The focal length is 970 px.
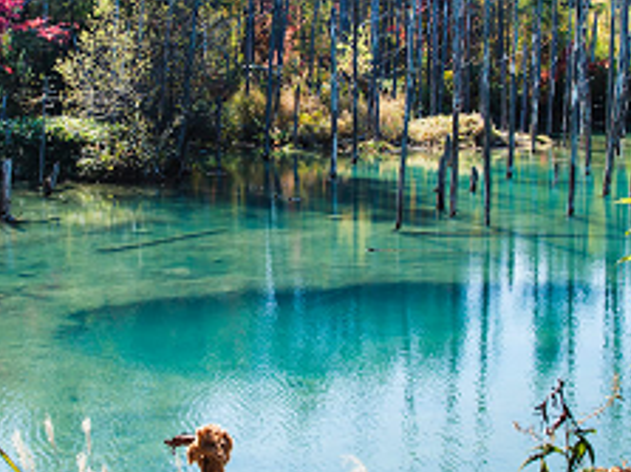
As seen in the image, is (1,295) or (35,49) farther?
(35,49)

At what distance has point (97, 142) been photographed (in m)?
21.0

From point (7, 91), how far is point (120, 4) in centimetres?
379

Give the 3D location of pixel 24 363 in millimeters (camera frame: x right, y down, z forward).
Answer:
(-2652, 1155, 8678)

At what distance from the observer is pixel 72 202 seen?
60.0ft

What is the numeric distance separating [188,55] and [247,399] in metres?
17.0

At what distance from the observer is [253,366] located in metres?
8.77

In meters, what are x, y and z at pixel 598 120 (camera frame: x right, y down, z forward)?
(10.24, -4.26, 36.19)

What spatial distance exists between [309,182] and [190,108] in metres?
3.86

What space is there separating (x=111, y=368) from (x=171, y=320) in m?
1.68

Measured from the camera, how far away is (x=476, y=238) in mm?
15418

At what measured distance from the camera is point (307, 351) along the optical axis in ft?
30.5

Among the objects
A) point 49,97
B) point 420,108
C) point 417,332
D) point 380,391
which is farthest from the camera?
point 420,108

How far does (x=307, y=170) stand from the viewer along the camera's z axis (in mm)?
23684

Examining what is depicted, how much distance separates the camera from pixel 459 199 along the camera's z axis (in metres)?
19.5

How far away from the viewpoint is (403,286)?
39.6ft

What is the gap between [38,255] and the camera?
1340 cm

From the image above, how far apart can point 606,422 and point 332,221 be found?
975cm

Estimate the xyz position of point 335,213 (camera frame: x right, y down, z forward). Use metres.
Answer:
(0.33, -0.42, 17.70)

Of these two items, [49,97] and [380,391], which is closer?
[380,391]

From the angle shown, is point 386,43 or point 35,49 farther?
point 386,43

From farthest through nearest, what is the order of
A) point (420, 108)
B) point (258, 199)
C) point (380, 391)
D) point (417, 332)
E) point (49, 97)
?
point (420, 108)
point (49, 97)
point (258, 199)
point (417, 332)
point (380, 391)

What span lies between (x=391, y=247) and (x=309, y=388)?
257 inches
